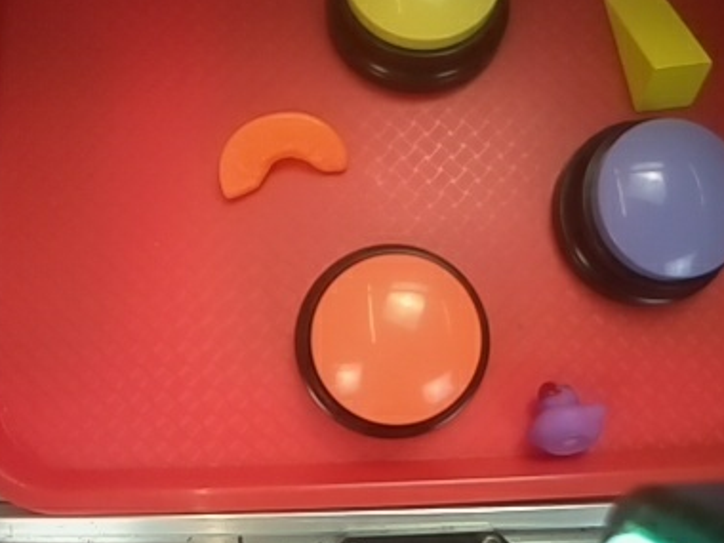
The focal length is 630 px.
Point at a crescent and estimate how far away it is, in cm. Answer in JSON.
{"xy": [281, 153], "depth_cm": 28.9}
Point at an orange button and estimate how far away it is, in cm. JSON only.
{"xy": [393, 341], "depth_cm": 26.4}
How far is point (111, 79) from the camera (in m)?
0.298
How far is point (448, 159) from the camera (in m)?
0.300
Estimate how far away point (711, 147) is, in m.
0.271
